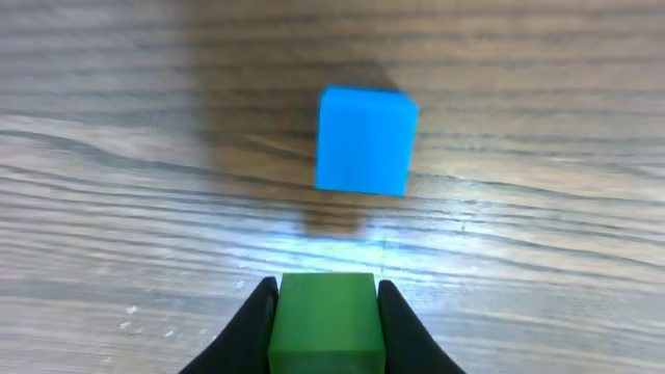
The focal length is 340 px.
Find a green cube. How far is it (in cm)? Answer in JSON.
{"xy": [326, 324], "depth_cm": 7.6}
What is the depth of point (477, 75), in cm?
11.6
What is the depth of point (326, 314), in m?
0.078
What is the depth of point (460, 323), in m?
0.153
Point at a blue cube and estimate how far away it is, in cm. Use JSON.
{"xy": [366, 140], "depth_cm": 9.8}
